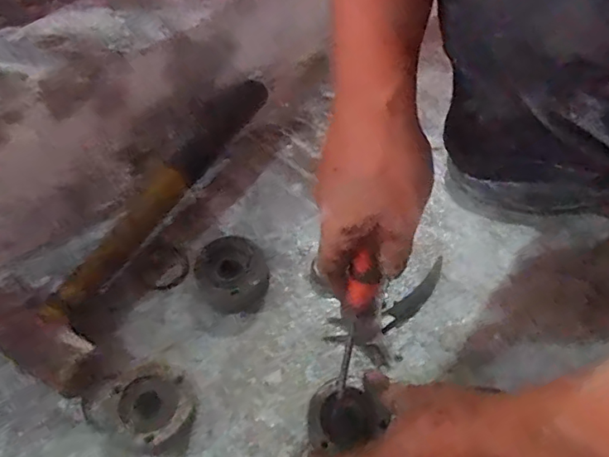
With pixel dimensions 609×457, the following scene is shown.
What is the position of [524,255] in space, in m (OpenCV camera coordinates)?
(0.227, 0.028, 0.535)

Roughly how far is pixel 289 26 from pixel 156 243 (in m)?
0.295

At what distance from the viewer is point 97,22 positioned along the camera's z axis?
1.711 feet

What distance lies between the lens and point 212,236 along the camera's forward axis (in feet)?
1.823

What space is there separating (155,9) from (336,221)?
1.154 ft

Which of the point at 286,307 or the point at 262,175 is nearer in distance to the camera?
the point at 286,307

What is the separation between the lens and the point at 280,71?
0.638 meters

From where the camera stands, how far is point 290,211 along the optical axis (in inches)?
22.66

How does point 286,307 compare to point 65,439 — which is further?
point 286,307

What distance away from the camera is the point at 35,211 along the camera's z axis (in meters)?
0.514

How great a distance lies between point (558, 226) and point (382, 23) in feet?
1.232

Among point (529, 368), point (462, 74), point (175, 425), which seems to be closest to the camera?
point (462, 74)

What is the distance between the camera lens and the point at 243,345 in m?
0.486

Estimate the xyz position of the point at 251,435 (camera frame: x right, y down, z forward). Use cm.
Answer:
(-4.3, 17.1, 44.1)

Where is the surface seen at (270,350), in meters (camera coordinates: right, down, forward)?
(-0.031, 0.111, 0.484)

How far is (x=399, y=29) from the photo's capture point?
0.904ft

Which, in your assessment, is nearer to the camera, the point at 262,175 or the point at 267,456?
the point at 267,456

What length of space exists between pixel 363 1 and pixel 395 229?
0.421 ft

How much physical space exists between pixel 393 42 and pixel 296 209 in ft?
1.033

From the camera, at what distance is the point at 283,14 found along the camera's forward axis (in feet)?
2.009

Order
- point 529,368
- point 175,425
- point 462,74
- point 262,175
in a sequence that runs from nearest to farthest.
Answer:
point 462,74, point 175,425, point 529,368, point 262,175

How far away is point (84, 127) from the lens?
508mm

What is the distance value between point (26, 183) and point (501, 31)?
0.434 metres
